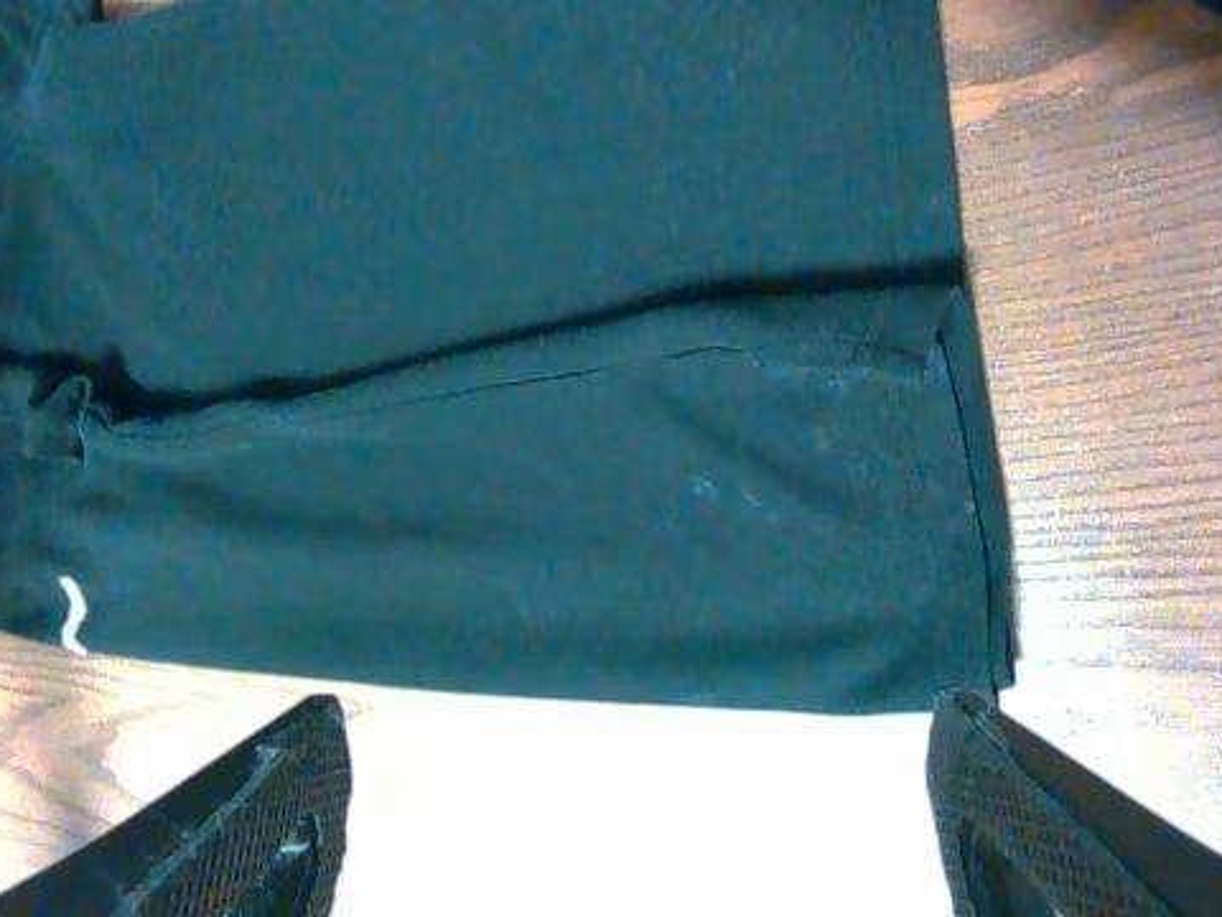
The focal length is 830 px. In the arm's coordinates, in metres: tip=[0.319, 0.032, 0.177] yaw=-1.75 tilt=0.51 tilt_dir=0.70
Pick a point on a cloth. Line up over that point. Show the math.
Cloth: at (403, 334)
Where the gripper would land: (866, 504)
Error right in the picture ≈ -0.182 m
Error up in the picture ≈ 0.056 m
Picture right, in the arm's axes = (cos(yaw), sin(yaw)) = (cos(-1.75), sin(-1.75)) = (-0.178, -0.984)
Picture up, in the arm's axes = (-sin(yaw), cos(yaw)) = (0.984, -0.178)
Move = error right · picture right + error up · picture up = -0.182 · (-0.178, -0.984) + 0.056 · (0.984, -0.178) = (0.087, 0.169) m
Target = tip + move = (0.319, 0.032) + (0.087, 0.169) = (0.406, 0.201) m
Distance to move = √(0.087² + 0.169²) = 0.190 m
Lined up to begin with (within 0.02 m)? 0.190 ≥ 0.02, so no
